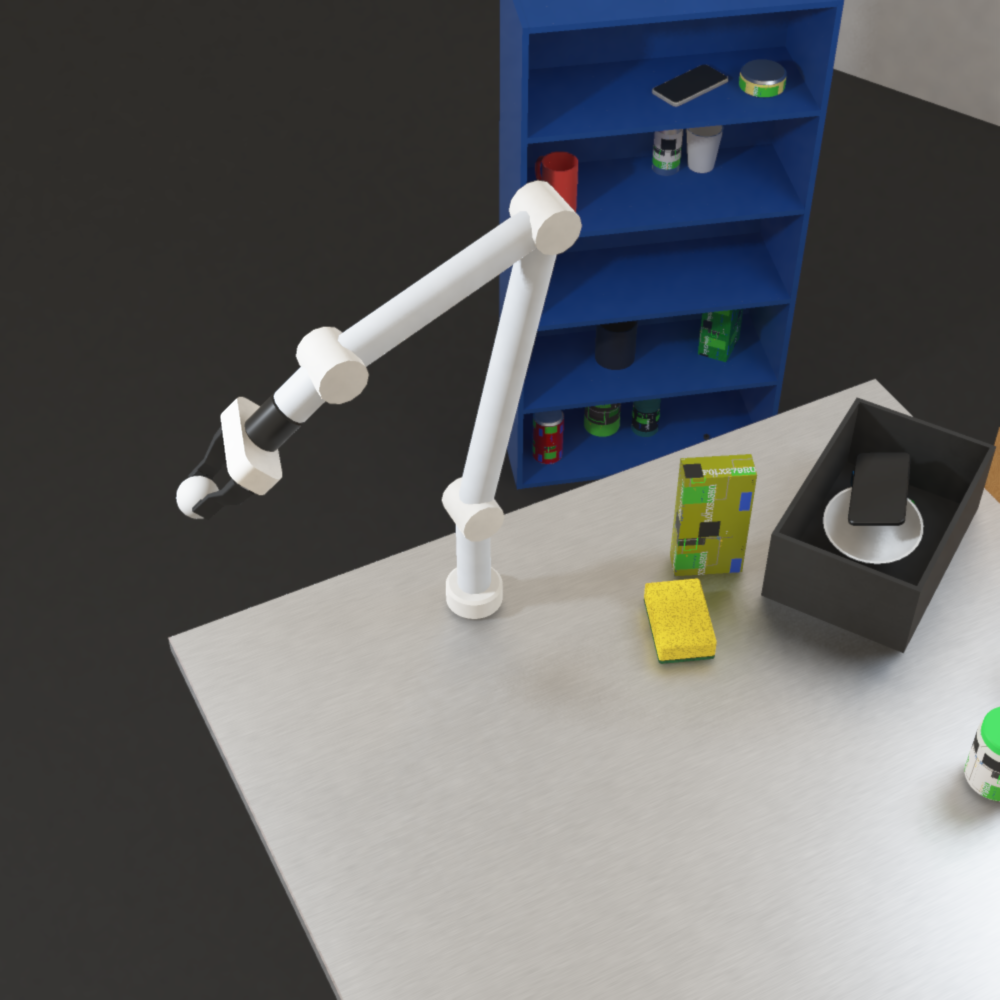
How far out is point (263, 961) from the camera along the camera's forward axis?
9.352ft

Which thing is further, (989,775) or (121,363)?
(121,363)

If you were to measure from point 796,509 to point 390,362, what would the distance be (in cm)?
187.9

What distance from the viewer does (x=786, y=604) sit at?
2.22 meters

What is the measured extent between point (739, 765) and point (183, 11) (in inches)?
146.58

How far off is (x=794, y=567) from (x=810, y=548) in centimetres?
4.6

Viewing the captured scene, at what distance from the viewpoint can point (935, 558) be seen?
6.951 ft

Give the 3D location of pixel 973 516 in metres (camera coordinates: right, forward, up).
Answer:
(0.658, 2.329, -0.023)

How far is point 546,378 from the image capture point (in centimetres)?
354.5

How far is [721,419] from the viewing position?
148.80 inches

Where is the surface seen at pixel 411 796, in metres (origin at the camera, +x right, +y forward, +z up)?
(-0.106, 2.010, -0.356)

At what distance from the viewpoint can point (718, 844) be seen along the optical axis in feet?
6.44

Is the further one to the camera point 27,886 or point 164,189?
point 164,189

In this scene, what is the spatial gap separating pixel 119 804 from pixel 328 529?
769mm

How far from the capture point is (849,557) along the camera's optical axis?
220.6cm

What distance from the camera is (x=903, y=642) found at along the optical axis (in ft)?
7.06

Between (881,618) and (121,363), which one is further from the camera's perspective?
(121,363)
